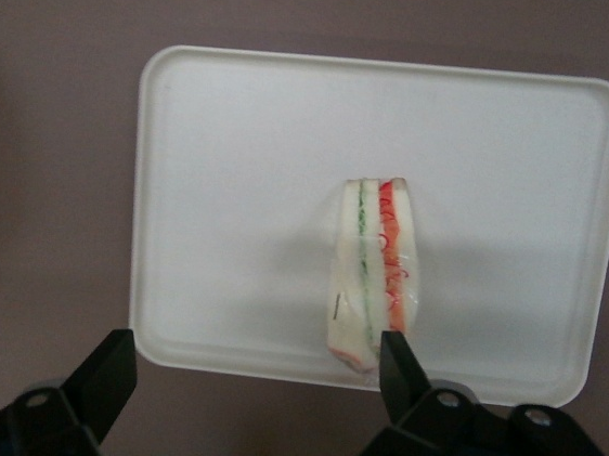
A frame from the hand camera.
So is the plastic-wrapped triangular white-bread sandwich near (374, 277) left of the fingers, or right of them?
Right
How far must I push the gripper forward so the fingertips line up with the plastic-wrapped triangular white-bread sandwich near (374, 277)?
Approx. 0.116 metres
